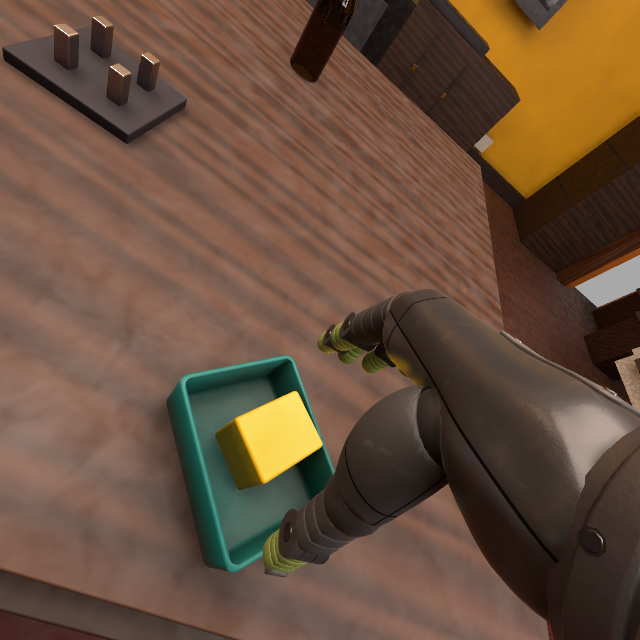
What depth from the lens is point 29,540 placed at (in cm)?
20.1

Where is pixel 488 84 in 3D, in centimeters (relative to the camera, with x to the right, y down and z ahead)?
(140.6, -196.4, 283.8)

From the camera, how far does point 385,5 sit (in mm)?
1745

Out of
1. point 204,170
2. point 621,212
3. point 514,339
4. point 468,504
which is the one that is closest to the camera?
point 468,504

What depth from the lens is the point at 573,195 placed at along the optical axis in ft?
10.469

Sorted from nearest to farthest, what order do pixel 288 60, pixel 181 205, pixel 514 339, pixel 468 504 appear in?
pixel 468 504
pixel 514 339
pixel 181 205
pixel 288 60

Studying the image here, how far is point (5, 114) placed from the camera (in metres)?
0.318

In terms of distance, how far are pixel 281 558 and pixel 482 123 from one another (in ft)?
12.310

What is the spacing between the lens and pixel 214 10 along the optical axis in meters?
0.641

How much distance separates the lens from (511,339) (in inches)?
3.94

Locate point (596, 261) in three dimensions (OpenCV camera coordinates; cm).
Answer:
(269.8, -57.1, 331.9)

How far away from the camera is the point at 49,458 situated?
0.731 ft

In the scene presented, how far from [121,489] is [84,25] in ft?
1.811

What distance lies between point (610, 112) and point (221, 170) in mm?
4312

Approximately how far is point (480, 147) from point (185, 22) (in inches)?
151.03

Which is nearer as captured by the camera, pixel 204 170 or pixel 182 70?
pixel 204 170

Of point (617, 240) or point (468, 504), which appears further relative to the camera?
point (617, 240)

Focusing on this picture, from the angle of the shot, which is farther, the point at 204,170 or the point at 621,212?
the point at 621,212

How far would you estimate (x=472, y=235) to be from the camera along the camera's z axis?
82.4 cm

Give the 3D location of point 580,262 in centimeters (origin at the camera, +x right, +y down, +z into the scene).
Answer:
(263.4, -58.1, 344.0)

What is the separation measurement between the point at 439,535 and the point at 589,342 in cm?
358.0

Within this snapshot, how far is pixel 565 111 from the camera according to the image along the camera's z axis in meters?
3.253

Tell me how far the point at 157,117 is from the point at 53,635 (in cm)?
93.1
